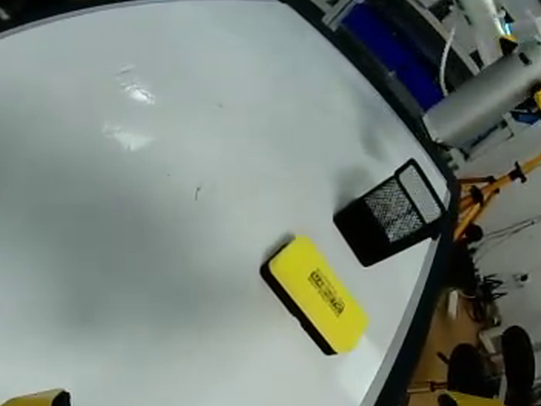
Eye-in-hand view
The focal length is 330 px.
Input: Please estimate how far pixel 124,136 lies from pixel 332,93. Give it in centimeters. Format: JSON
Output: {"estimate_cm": 37.2}
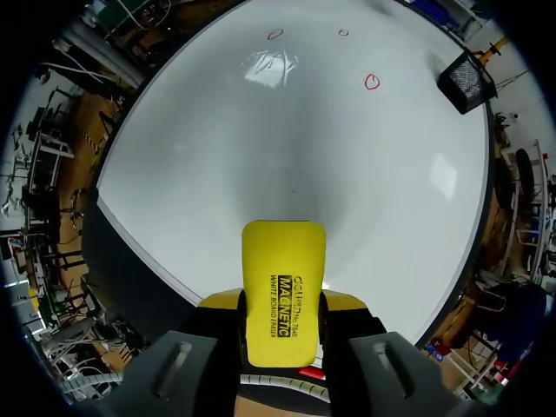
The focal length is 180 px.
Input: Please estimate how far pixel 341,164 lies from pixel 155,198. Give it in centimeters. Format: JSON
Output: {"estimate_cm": 22.3}
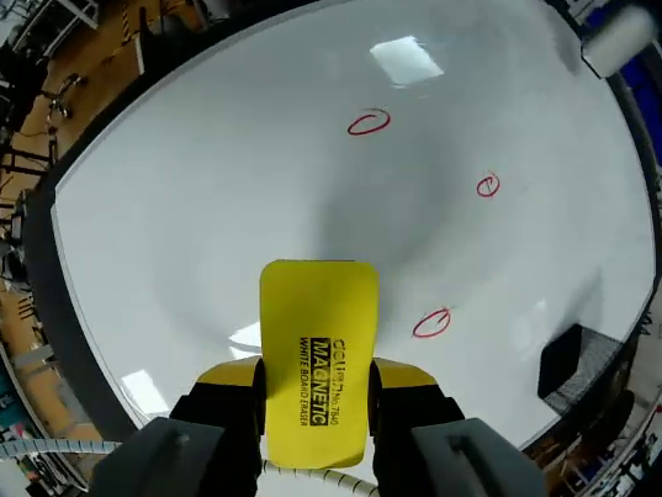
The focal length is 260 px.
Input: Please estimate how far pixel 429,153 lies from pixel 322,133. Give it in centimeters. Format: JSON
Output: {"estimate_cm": 8.5}
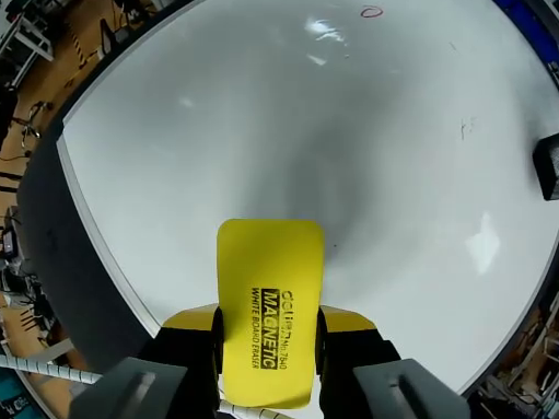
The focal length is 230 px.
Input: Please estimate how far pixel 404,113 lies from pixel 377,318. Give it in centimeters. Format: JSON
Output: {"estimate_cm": 17.1}
